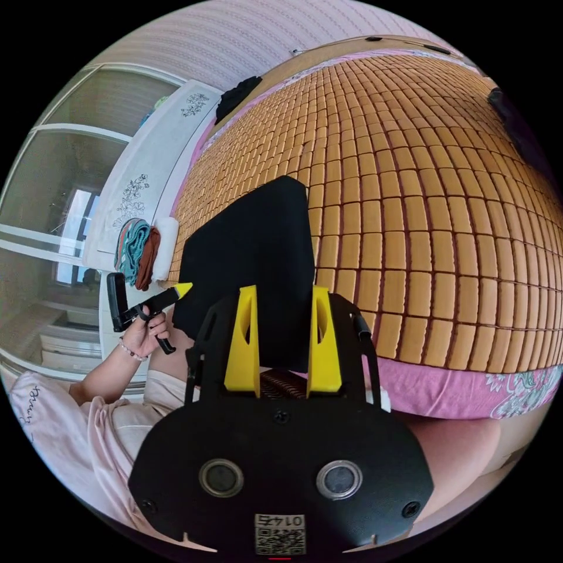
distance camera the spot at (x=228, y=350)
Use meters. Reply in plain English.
The spot at (x=228, y=350) has a depth from the camera of 0.072 meters.

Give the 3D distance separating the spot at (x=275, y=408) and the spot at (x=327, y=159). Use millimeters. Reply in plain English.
The actual distance between the spot at (x=275, y=408) and the spot at (x=327, y=159) is close to 308 millimeters.

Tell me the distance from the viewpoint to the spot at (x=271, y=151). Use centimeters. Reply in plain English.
Looking through the camera, the spot at (x=271, y=151) is about 31.3 centimeters away.

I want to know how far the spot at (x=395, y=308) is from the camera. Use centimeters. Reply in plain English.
The spot at (x=395, y=308) lies at roughly 13.8 centimeters from the camera.

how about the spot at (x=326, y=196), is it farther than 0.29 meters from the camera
No.

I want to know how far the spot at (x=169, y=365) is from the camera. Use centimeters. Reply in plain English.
The depth of the spot at (x=169, y=365) is 37.1 centimeters.

